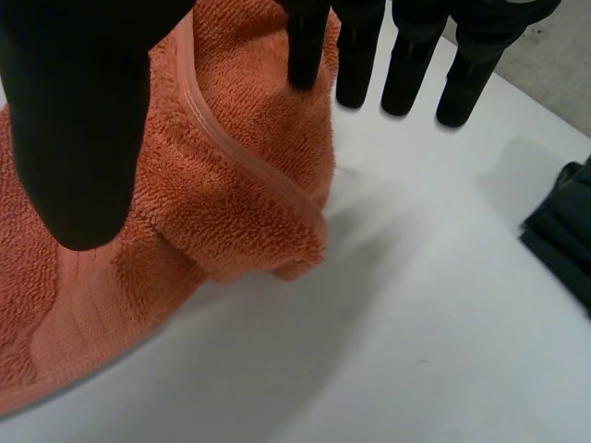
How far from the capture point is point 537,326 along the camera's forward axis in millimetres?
234

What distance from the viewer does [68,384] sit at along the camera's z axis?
0.450 ft

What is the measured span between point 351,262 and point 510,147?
0.996 ft

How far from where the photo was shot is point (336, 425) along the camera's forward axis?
0.509 feet

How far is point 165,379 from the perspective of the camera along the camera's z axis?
0.484 feet

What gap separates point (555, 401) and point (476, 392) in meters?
0.054

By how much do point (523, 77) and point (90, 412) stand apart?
71.1 centimetres

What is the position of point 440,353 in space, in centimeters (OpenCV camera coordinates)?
(8.1, 7.3, 19.6)

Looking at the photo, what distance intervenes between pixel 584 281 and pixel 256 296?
238mm

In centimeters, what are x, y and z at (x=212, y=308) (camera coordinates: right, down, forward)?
(-3.8, 4.3, 17.2)

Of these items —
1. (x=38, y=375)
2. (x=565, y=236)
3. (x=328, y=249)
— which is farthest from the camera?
(x=565, y=236)

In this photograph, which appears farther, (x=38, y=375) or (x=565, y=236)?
(x=565, y=236)

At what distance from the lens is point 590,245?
0.253 m

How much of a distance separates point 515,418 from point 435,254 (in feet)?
0.331

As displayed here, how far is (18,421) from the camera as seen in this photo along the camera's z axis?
12.7cm

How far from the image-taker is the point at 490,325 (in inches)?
8.70

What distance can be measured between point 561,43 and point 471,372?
0.581 m

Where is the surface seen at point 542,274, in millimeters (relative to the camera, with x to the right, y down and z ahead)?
(188, 42, 271)

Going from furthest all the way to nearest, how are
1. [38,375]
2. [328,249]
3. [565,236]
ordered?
[565,236]
[328,249]
[38,375]

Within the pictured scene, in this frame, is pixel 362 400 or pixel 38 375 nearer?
pixel 38 375

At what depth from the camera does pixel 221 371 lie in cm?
15.6

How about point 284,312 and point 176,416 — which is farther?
point 284,312

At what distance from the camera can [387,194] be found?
27.0 cm
